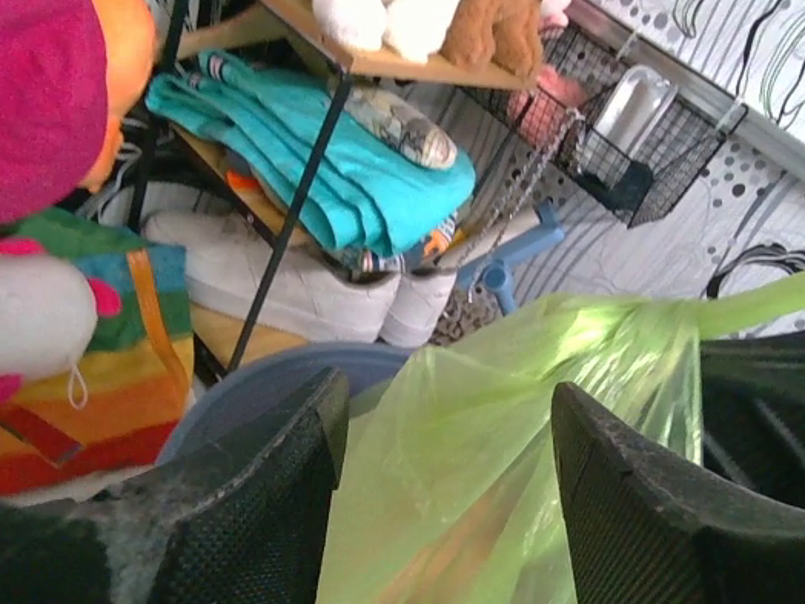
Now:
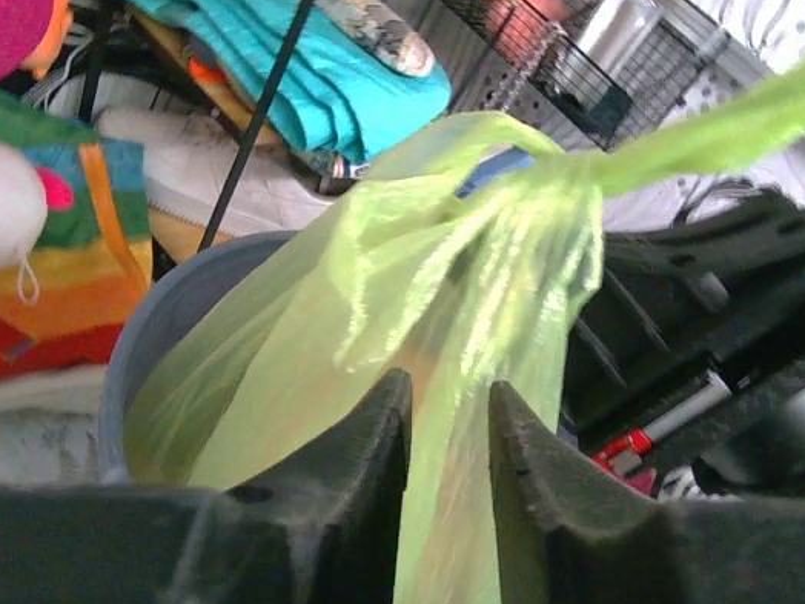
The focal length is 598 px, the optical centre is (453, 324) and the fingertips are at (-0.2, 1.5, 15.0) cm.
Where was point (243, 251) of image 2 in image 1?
[288, 362]
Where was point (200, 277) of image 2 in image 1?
[246, 388]
